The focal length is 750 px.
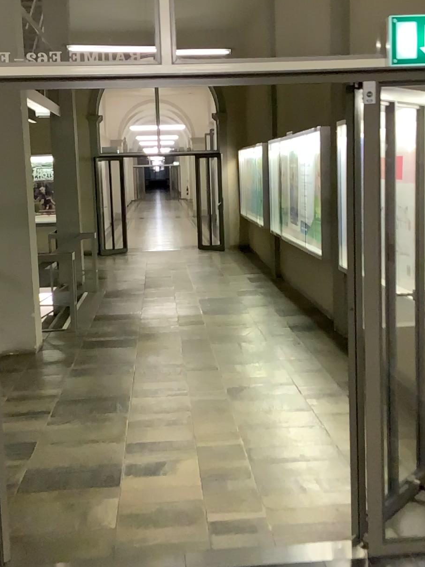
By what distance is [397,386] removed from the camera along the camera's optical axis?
377 cm

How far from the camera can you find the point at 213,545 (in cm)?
357

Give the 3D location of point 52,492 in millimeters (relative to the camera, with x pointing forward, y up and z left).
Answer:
(4191, -1150, 887)

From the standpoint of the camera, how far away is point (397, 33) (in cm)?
305

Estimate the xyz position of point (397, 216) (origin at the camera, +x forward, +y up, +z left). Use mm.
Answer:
(3446, 309, -857)

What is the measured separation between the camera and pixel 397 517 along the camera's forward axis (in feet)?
12.1

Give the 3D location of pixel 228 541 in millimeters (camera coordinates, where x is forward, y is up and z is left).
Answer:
(3597, -1218, -75)

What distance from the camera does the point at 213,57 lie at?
3058 millimetres

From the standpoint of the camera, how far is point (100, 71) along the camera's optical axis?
9.85 feet

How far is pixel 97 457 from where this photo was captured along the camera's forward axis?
4643 mm

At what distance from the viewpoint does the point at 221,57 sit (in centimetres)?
304

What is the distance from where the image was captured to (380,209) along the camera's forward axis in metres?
3.50
